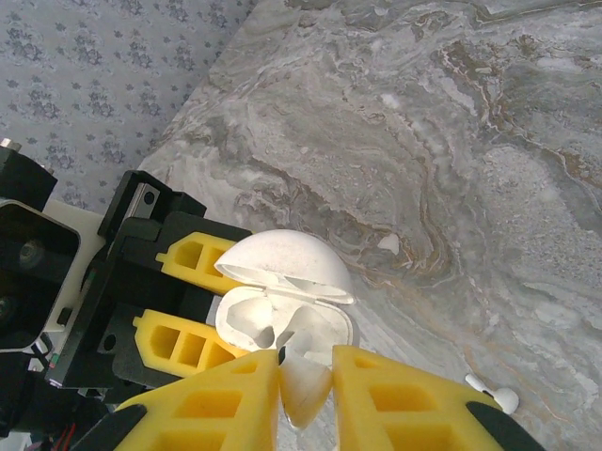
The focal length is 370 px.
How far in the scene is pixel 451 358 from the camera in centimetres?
26.2

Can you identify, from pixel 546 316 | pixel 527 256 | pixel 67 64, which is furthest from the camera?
pixel 67 64

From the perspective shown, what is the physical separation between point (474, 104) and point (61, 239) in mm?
360

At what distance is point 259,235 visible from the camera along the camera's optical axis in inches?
4.65

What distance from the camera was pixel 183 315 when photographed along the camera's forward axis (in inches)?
6.71

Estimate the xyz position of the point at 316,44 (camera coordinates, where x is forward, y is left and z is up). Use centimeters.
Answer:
(55.1, -2.1, 27.4)

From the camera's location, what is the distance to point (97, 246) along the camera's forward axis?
0.163m

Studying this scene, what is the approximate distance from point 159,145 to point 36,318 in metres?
0.603

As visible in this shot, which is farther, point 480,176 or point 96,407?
point 96,407

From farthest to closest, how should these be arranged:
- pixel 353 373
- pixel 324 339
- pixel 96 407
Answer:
pixel 96 407, pixel 324 339, pixel 353 373

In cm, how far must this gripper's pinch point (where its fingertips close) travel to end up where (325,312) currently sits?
2.5

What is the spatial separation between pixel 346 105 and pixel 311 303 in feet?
1.239

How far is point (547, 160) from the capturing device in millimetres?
292

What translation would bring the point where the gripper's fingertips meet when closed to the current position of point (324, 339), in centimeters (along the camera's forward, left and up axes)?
(1.7, -0.6, 0.1)

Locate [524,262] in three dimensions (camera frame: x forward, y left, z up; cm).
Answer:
(26.7, -16.3, -2.7)

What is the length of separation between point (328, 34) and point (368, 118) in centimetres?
21.2

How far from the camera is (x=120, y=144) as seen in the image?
2.269 ft

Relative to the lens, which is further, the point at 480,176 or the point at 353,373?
the point at 480,176

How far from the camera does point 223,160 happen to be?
53.6cm

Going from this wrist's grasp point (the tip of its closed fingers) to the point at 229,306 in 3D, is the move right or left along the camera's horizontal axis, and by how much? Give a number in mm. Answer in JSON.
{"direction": "left", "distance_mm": 26}

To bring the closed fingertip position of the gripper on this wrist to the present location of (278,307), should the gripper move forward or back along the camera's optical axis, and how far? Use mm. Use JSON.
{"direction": "forward", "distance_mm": 27}

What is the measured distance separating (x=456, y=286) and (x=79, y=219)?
25.5 centimetres

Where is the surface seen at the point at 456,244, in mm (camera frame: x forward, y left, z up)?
(299, -126, -15)

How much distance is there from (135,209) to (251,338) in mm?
88

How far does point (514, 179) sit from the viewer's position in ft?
0.981

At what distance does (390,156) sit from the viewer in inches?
14.84
